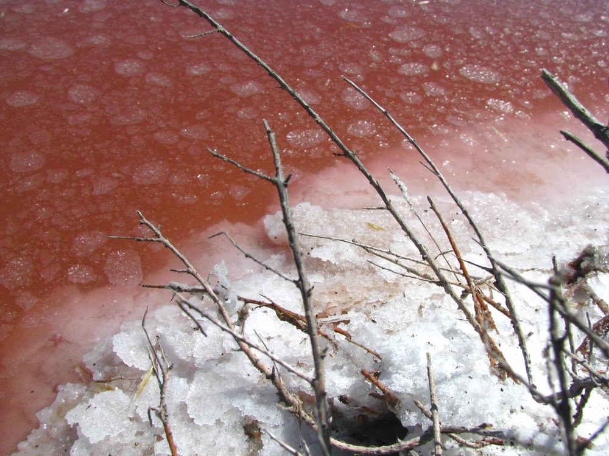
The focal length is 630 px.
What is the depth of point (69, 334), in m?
0.570
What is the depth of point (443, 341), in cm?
51.3
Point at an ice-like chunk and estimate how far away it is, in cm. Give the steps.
Position in the image: (103, 416)
Edges: (68, 423), (130, 411)
Apparent size = sqrt((130 - 68)**2 + (423 - 411)**2) = 63 px
Real size ~ 5.1 cm
Depth = focal length * real size / apparent size = 630 * 5.1 / 63 = 51.0 cm
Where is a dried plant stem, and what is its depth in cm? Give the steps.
Position in the image: (473, 226)
Edges: (344, 78), (531, 382)
Apparent size = sqrt((531 - 344)**2 + (382 - 78)**2) = 357 px
Real size ~ 27.3 cm
Depth = focal length * real size / apparent size = 630 * 27.3 / 357 = 48.2 cm
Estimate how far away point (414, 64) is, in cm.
83.6
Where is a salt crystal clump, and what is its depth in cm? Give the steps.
Position in the image: (51, 48)
Edges: (30, 48), (73, 50)
Apparent size = sqrt((73 - 30)**2 + (50 - 48)**2) = 43 px
Real size ~ 5.5 cm
Depth = focal length * real size / apparent size = 630 * 5.5 / 43 = 80.6 cm
